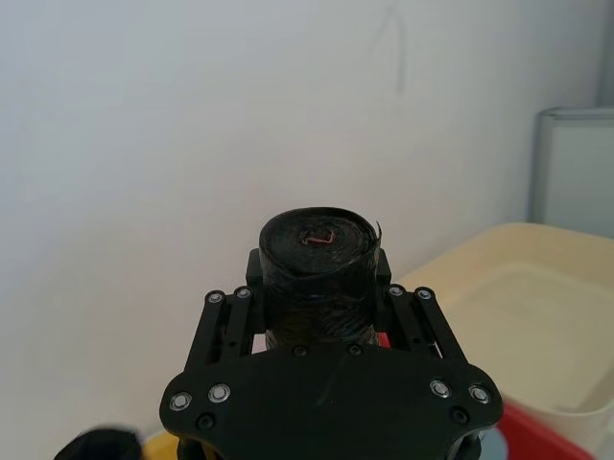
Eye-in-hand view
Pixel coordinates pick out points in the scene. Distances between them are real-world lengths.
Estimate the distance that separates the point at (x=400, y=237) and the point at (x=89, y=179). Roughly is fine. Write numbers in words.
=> Forty-four centimetres
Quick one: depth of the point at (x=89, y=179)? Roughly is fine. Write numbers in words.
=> Thirty-one centimetres
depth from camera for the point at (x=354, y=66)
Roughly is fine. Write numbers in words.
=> Forty-four centimetres
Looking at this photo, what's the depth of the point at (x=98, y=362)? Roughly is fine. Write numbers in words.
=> Thirty-six centimetres
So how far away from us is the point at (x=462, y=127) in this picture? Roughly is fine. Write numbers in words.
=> Sixty-two centimetres
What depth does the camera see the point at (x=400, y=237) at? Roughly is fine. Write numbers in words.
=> Fifty-nine centimetres
